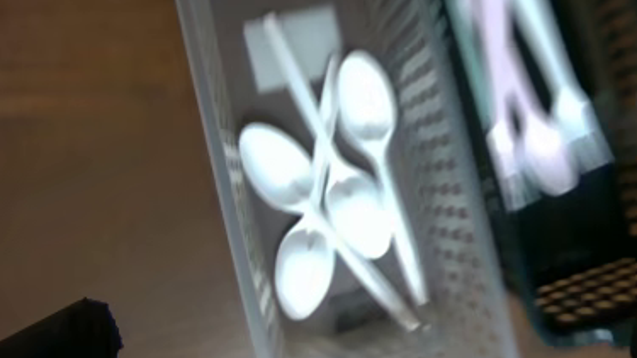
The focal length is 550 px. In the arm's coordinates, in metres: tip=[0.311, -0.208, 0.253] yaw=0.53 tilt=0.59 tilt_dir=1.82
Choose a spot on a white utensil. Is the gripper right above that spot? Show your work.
White utensil: at (366, 90)
Where the gripper would land: (289, 233)
Offset right in the picture ≈ 0.047 m
Offset up in the picture ≈ 0.092 m
Picture right, in the arm's axes = (cos(yaw), sin(yaw)) = (cos(0.53), sin(0.53)) = (0.863, 0.506)
Picture up, in the arm's axes = (-sin(yaw), cos(yaw)) = (-0.506, 0.863)
Move = offset right × picture right + offset up × picture up = 0.047 × (0.863, 0.506) + 0.092 × (-0.506, 0.863) = (-0.006, 0.103) m
Goal = tip + move = (0.311, -0.208) + (-0.006, 0.103) = (0.305, -0.105) m
Distance to move = √((-0.006)² + 0.103²) = 0.103 m
Lined up (within 0.02 m)? 0.103 ≥ 0.02, so no
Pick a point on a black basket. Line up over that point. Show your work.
Black basket: at (610, 246)
Where the gripper would land: (289, 233)
Offset right in the picture ≈ 0.219 m
Offset up in the picture ≈ -0.009 m
Picture right, in the arm's axes = (cos(yaw), sin(yaw)) = (cos(0.53), sin(0.53)) = (0.863, 0.506)
Picture up, in the arm's axes = (-sin(yaw), cos(yaw)) = (-0.506, 0.863)
Move = offset right × picture right + offset up × picture up = 0.219 × (0.863, 0.506) + (-0.009) × (-0.506, 0.863) = (0.194, 0.103) m
Goal = tip + move = (0.311, -0.208) + (0.194, 0.103) = (0.505, -0.105) m
Distance to move = √(0.194² + 0.103²) = 0.220 m
Already lined up (within 0.02 m)? 0.220 ≥ 0.02, so no
